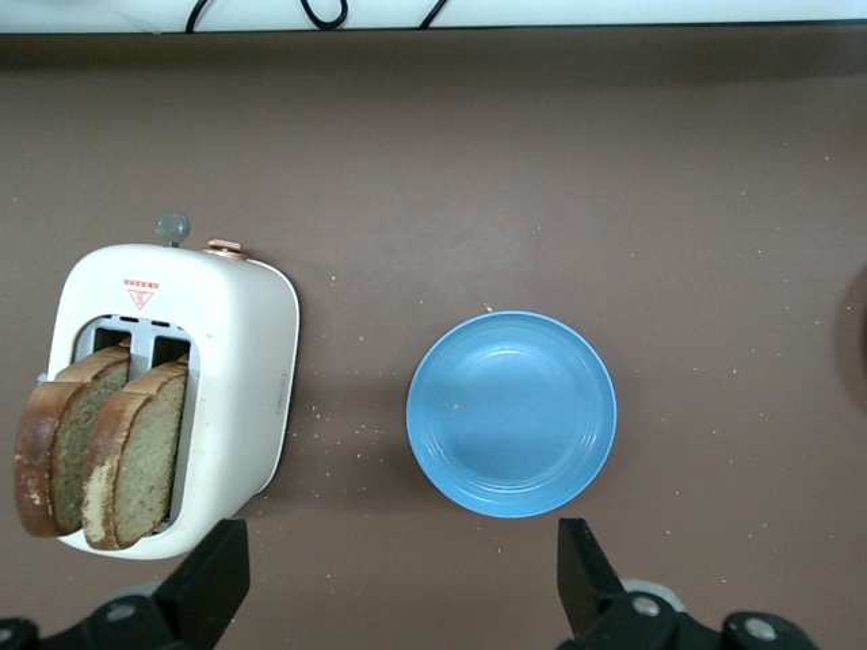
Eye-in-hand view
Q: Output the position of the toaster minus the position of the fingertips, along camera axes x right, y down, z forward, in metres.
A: -0.144, -0.080, 0.192
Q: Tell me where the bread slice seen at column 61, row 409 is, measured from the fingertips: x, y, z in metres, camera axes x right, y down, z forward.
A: -0.203, -0.018, 0.131
